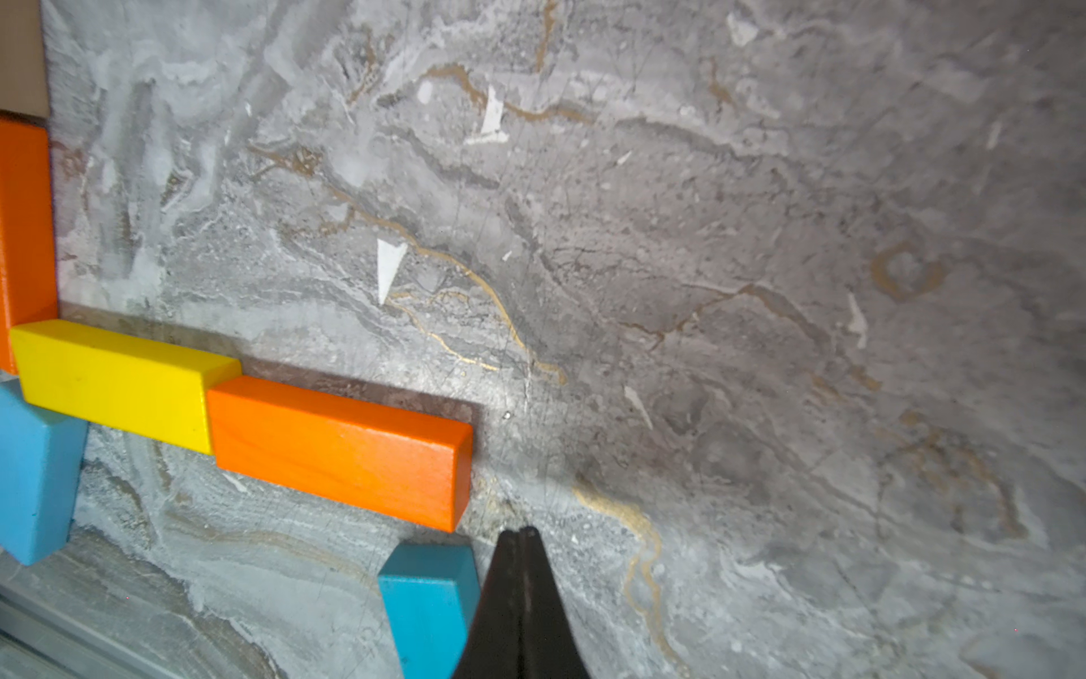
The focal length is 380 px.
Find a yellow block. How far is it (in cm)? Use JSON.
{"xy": [119, 380], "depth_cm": 13.4}
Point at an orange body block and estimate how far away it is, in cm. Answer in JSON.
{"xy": [371, 456], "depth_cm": 11.6}
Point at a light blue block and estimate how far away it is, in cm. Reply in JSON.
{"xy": [427, 578], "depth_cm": 12.2}
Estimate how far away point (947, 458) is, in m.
0.094
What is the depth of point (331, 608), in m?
0.157
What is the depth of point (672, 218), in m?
0.096
